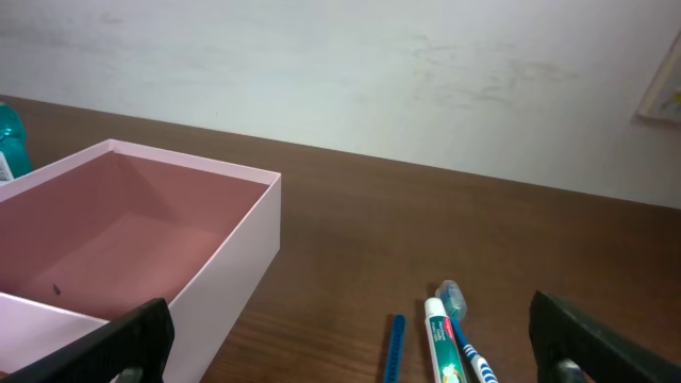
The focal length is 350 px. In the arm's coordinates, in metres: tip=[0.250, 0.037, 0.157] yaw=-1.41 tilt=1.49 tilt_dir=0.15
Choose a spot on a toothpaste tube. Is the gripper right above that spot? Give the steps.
Toothpaste tube: pixel (443, 340)
Going straight down, the gripper lands: below the picture
Error right in the picture ≈ 0.099 m
Error up in the picture ≈ 0.114 m
Picture right, in the arm's axes = (cos(yaw), sin(yaw)) = (cos(-1.41), sin(-1.41)) = (0.160, -0.987)
Picture up, in the arm's axes = (-sin(yaw), cos(yaw)) = (0.987, 0.160)
Move = error right · picture right + error up · picture up = 0.099 · (0.160, -0.987) + 0.114 · (0.987, 0.160) = (0.128, -0.079) m
Goal = tip + move = (0.250, 0.037) + (0.128, -0.079) = (0.378, -0.042) m
Distance to move = √(0.128² + (-0.079)²) = 0.150 m
Lined up (within 0.02 m)? 0.150 ≥ 0.02, so no
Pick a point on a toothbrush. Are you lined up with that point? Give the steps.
Toothbrush: pixel (453, 299)
Going straight down, the gripper lands: below the picture
Error right in the picture ≈ 0.121 m
Error up in the picture ≈ 0.159 m
Picture right, in the arm's axes = (cos(yaw), sin(yaw)) = (cos(-1.41), sin(-1.41)) = (0.160, -0.987)
Picture up, in the arm's axes = (-sin(yaw), cos(yaw)) = (0.987, 0.160)
Move = error right · picture right + error up · picture up = 0.121 · (0.160, -0.987) + 0.159 · (0.987, 0.160) = (0.176, -0.094) m
Goal = tip + move = (0.250, 0.037) + (0.176, -0.094) = (0.426, -0.057) m
Distance to move = √(0.176² + (-0.094)²) = 0.200 m
Lined up (within 0.02 m)? 0.200 ≥ 0.02, so no
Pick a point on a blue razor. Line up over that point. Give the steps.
Blue razor: pixel (394, 346)
Going straight down, the gripper lands: below the picture
Error right in the picture ≈ 0.065 m
Error up in the picture ≈ 0.118 m
Picture right, in the arm's axes = (cos(yaw), sin(yaw)) = (cos(-1.41), sin(-1.41)) = (0.160, -0.987)
Picture up, in the arm's axes = (-sin(yaw), cos(yaw)) = (0.987, 0.160)
Move = error right · picture right + error up · picture up = 0.065 · (0.160, -0.987) + 0.118 · (0.987, 0.160) = (0.127, -0.045) m
Goal = tip + move = (0.250, 0.037) + (0.127, -0.045) = (0.377, -0.008) m
Distance to move = √(0.127² + (-0.045)²) = 0.135 m
Lined up to begin with (within 0.02 m)? 0.135 ≥ 0.02, so no
